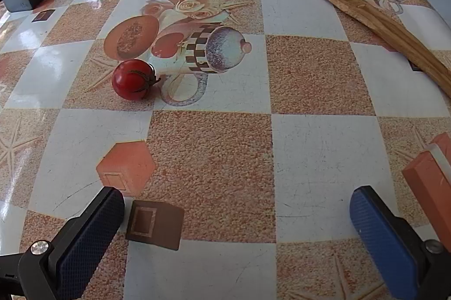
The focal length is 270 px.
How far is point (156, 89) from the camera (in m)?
0.15
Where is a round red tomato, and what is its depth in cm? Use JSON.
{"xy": [132, 79], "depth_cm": 13.3}
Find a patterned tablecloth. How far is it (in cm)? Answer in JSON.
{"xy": [312, 165], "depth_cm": 12.3}
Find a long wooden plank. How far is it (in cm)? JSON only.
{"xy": [395, 26], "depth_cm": 17.5}
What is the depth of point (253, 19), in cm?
19.0
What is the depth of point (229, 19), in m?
0.19
